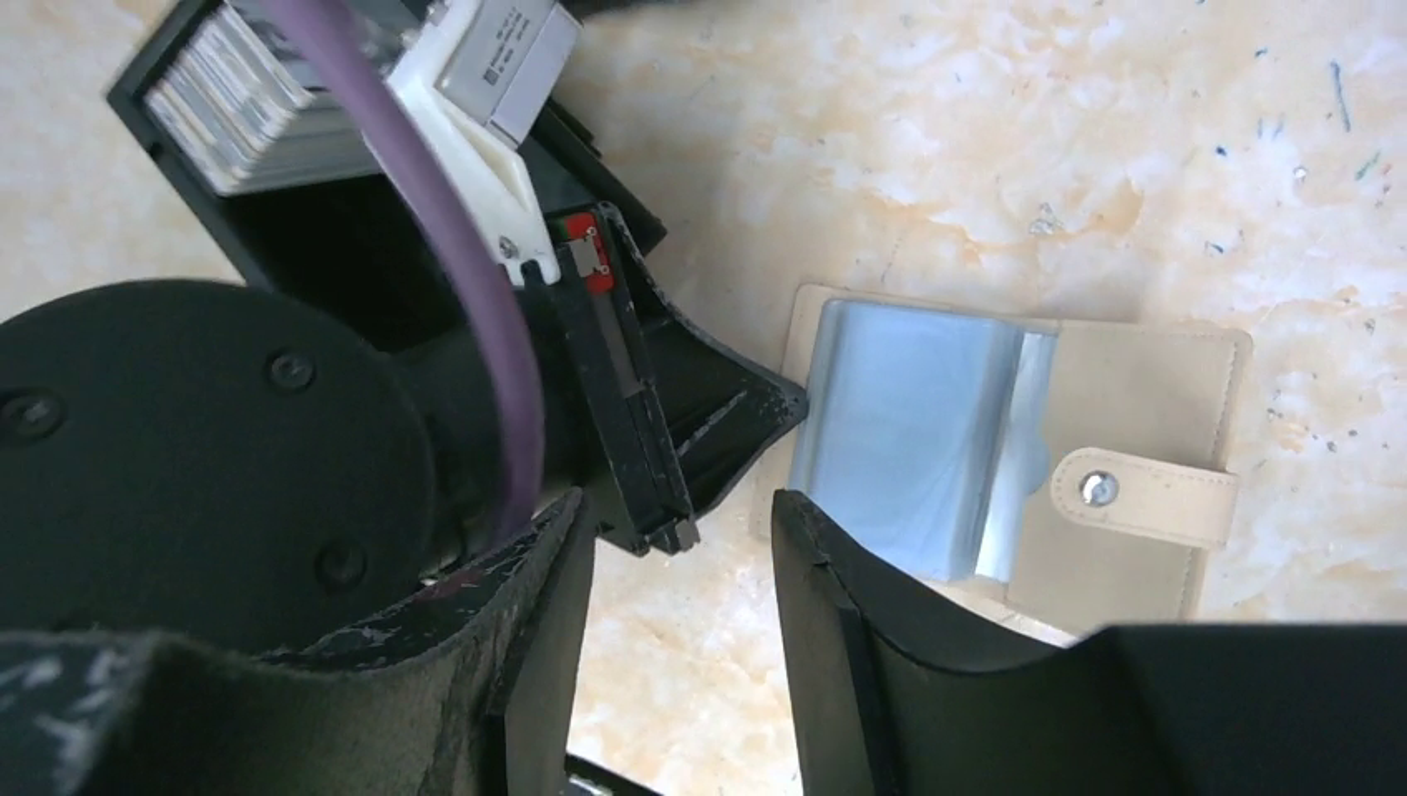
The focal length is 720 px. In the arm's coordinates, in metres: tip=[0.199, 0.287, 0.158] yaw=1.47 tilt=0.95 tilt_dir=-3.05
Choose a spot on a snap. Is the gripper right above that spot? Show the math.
Snap: at (1099, 488)
Spot straight below the gripper: (782, 475)
Error right in the image ≈ 0.116 m
Error up in the image ≈ -0.002 m
Image right, in the arm's axes = (cos(yaw), sin(yaw)) = (cos(1.47), sin(1.47)) = (0.101, 0.995)
Image up, in the arm's axes = (-sin(yaw), cos(yaw)) = (-0.995, 0.101)
Move = error right * image right + error up * image up = 0.116 * (0.101, 0.995) + (-0.002) * (-0.995, 0.101) = (0.014, 0.115) m
Target = tip + move = (0.199, 0.287) + (0.014, 0.115) = (0.213, 0.402) m
Distance to move = sqrt(0.014^2 + 0.115^2) = 0.116 m
Lined up (within 0.02 m)? 0.116 >= 0.02, so no
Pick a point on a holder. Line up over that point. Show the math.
Holder: at (1144, 382)
Spot straight below the gripper: (782, 475)
Error right in the image ≈ 0.131 m
Error up in the image ≈ 0.035 m
Image right, in the arm's axes = (cos(yaw), sin(yaw)) = (cos(1.47), sin(1.47)) = (0.101, 0.995)
Image up, in the arm's axes = (-sin(yaw), cos(yaw)) = (-0.995, 0.101)
Move = error right * image right + error up * image up = 0.131 * (0.101, 0.995) + 0.035 * (-0.995, 0.101) = (-0.022, 0.134) m
Target = tip + move = (0.199, 0.287) + (-0.022, 0.134) = (0.177, 0.421) m
Distance to move = sqrt((-0.022)^2 + 0.134^2) = 0.136 m
Lined up before the move (within 0.02 m)? 0.136 >= 0.02, so no
